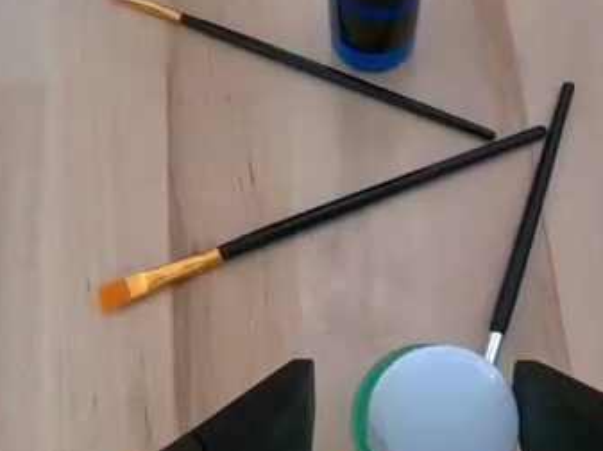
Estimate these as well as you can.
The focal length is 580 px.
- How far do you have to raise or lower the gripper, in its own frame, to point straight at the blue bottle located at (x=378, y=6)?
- up 7.8 cm
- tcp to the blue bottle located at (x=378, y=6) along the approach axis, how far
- 11.3 cm
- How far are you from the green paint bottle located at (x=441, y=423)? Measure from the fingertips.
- 1.4 cm
